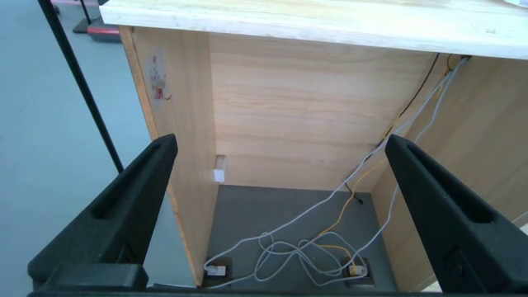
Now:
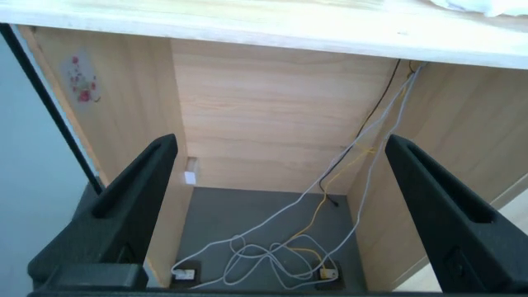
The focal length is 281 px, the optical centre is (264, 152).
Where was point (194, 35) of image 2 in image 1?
[295, 34]
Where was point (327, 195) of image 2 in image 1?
[354, 193]
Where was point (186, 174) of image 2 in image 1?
[216, 172]
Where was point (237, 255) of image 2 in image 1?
[266, 251]
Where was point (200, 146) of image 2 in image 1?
[230, 144]
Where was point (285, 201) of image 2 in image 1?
[314, 199]
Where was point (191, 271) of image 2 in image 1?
[223, 268]
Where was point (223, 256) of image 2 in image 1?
[253, 252]
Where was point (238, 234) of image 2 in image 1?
[268, 231]
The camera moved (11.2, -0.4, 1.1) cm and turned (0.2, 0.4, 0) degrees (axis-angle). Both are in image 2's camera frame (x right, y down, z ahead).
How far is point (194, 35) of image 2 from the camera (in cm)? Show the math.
Same point in image 1: (295, 34)
Lens distortion: small
With the camera's turn undone = (295, 34) rotated by (-0.2, -0.4, 0) degrees = (293, 35)
Parallax in x = 293 - 194 = 99 px
Pixels from centre = 293 - 264 = 29 px
Depth = (focal length * move right - pixels from centre * move ahead) / parallax = (281 * 11.2 - 29 * 1.1) / 99 = (3147.2 - 31.9) / 99 = 3115.3 / 99 = 31.5 cm
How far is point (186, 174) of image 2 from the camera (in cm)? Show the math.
Same point in image 1: (216, 172)
Lens distortion: small
With the camera's turn undone = (216, 172) rotated by (-0.2, -0.4, 0) degrees = (214, 173)
Parallax in x = 214 - 186 = 28 px
Pixels from centre = 214 - 264 = -50 px
Depth = (focal length * move right - pixels from centre * move ahead) / parallax = (281 * 11.2 - (-50) * 1.1) / 28 = (3147.2 - (-55)) / 28 = 3202.2 / 28 = 114.4 cm
